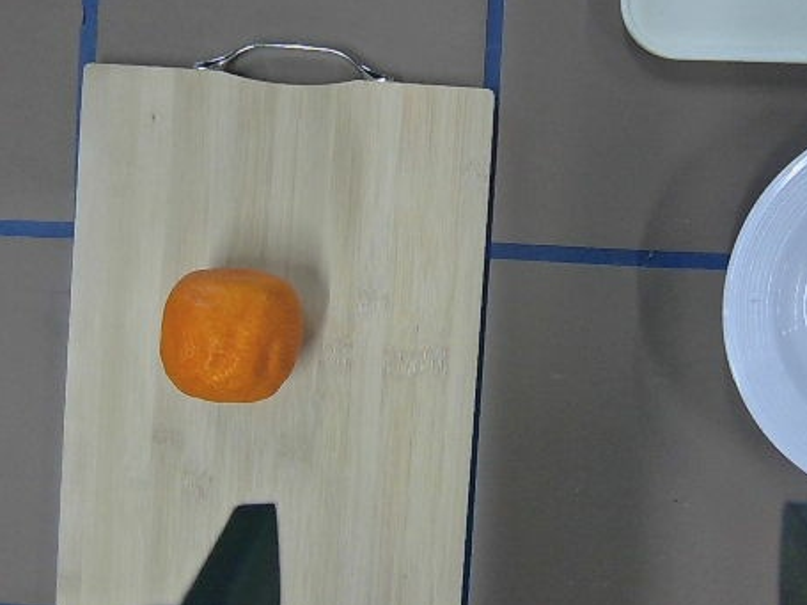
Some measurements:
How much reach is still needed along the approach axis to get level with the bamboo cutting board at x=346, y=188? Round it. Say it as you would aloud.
Thirty-three centimetres
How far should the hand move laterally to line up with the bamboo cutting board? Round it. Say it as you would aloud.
Left by eight centimetres
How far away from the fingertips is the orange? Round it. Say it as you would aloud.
Twenty-nine centimetres
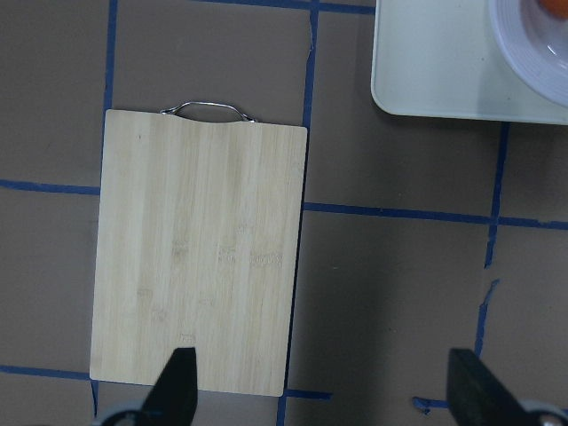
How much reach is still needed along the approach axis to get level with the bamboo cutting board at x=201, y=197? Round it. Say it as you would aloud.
Thirty-four centimetres
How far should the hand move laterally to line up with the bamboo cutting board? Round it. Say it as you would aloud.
Left by twelve centimetres
